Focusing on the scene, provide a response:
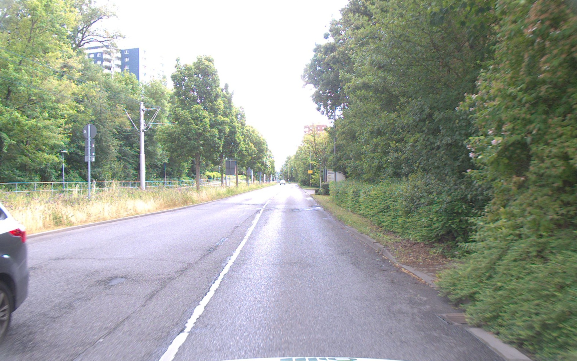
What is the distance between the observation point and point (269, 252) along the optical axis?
10577 mm

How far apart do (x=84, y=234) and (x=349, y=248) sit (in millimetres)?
7273

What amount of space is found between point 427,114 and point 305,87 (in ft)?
65.2

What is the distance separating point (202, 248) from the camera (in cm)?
1101

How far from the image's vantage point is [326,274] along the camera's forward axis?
8.11 m

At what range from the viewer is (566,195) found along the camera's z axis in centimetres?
552

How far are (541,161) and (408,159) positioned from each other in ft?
28.0

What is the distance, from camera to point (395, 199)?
1312 cm

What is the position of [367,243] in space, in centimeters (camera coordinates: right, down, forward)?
(188, 159, 1230)

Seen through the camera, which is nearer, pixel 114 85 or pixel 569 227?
pixel 569 227

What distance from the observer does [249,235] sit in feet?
45.4

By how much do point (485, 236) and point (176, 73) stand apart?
3435cm

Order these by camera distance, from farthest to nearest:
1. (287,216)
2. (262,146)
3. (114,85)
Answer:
(262,146), (114,85), (287,216)

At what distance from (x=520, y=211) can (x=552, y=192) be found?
69cm

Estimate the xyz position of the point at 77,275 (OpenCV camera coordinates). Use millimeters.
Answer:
(-3446, 1497, 7771)

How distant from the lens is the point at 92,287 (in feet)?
22.9

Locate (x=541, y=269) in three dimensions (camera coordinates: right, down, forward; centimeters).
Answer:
(250, 89, 489)

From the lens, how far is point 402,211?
12.0m

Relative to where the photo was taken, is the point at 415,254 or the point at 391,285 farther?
the point at 415,254

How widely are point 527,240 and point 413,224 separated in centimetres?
581

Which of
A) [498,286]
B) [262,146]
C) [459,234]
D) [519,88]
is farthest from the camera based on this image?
[262,146]

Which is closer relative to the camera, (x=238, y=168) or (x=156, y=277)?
(x=156, y=277)

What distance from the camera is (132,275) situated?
7.76m
